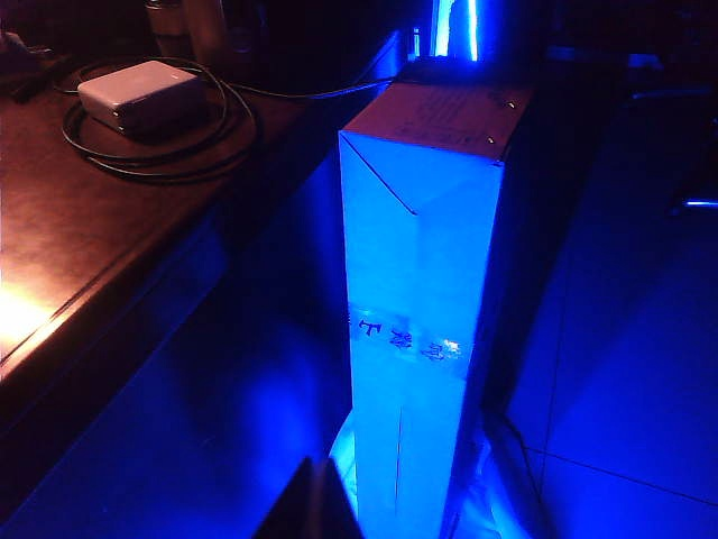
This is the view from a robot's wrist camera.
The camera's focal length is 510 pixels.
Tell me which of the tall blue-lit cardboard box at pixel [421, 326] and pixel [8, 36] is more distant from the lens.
pixel [8, 36]
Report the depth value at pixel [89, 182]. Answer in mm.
368 millimeters
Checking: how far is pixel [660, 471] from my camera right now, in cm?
98.4 centimeters
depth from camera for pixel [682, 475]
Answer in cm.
97.3 centimeters
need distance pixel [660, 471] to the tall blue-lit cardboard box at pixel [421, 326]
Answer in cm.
83.6 centimeters
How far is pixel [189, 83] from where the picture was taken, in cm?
43.6 centimeters
